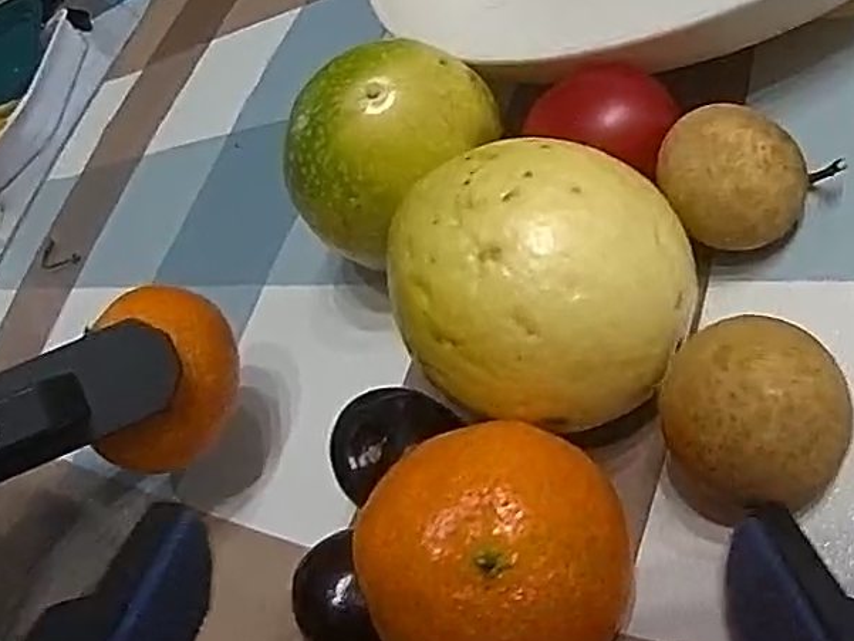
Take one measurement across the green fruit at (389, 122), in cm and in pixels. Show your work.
True size ≈ 4.1 cm
Edges: (303, 219), (449, 57)
Size in the image = √((449 − 303)² + (219 − 57)²) = 218 px
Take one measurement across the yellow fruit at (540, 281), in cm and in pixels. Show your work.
True size ≈ 4.4 cm
Edges: (389, 251), (694, 313)
Size in the image = √((694 − 389)² + (313 − 251)²) = 311 px
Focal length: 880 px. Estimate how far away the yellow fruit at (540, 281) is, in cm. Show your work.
Distance = focal length × true size / size in the image = 880 × 4.4 / 311 = 12.5 cm
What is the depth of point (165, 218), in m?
0.288
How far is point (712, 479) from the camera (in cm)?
10.9
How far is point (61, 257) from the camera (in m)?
0.331
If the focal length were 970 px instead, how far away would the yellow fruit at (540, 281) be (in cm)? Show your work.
Distance = focal length × true size / size in the image = 970 × 4.4 / 311 = 13.7 cm
